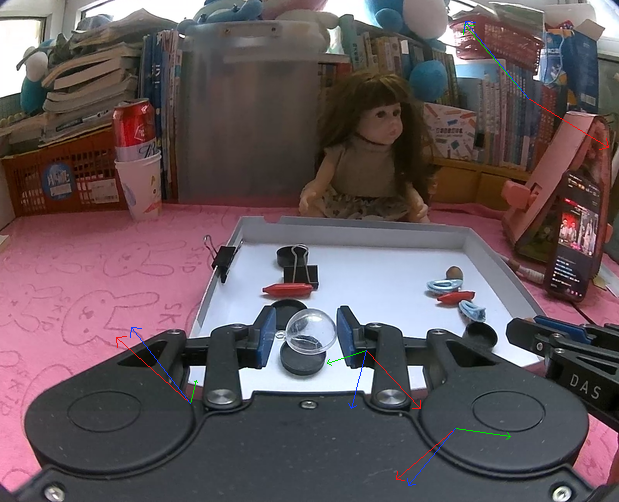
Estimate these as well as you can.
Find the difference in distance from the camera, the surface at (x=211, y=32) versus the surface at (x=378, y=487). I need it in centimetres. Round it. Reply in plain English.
by 32 cm
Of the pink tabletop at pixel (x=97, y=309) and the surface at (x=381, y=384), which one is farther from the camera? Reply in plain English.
The more distant is the pink tabletop at pixel (x=97, y=309).
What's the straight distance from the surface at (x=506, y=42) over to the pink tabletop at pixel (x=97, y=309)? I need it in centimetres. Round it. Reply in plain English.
About 81 cm, straight-line.
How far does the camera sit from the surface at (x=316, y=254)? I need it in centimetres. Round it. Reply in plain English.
That's 33 cm.
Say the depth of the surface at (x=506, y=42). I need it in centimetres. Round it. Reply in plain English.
Somewhere near 38 cm.
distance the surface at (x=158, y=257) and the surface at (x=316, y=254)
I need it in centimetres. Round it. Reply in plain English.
~19 cm
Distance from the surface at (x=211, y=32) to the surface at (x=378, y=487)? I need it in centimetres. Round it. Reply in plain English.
I'd say 53 cm.
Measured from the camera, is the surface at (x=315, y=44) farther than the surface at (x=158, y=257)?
yes
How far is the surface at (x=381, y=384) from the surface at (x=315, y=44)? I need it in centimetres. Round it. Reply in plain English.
About 48 cm apart.
